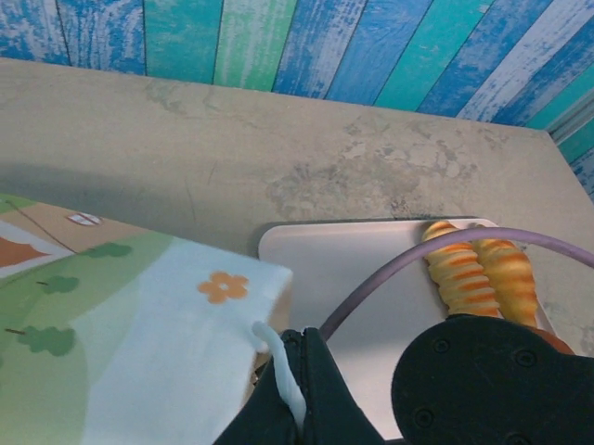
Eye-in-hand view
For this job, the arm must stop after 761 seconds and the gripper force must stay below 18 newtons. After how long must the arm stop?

The arm must stop after 761 seconds.

Give the depth of the pale tray @ (x=353, y=269) relative to the camera. Use meters.

Around 0.443 m.

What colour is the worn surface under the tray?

Beige

How much distance lies between pixel (x=459, y=331) and the pale tray @ (x=353, y=269), point to point? Use meters.

Around 0.308 m.

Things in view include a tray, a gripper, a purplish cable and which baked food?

Bread

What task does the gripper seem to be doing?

It seems to be handling an item with a cartoon print next to a tray of bread.

Note to self: check how much farther pixel (x=62, y=54) is from the camera than pixel (x=459, y=331). Use meters.

Around 0.339 m.

